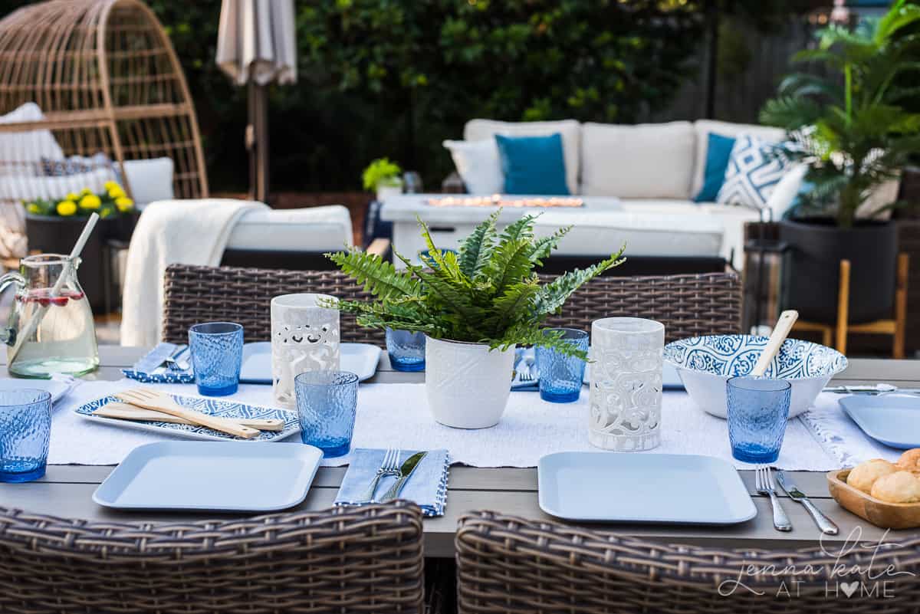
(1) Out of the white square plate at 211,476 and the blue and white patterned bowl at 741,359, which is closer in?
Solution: the white square plate
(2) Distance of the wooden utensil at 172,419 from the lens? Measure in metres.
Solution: approx. 2.036 m
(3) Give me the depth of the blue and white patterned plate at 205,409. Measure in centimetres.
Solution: approx. 209.1 cm
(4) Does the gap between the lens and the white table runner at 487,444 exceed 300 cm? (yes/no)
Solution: no
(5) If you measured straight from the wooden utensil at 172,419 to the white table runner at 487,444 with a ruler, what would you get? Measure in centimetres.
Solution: approx. 42.2 cm
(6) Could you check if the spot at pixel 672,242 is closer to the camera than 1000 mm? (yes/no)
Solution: no
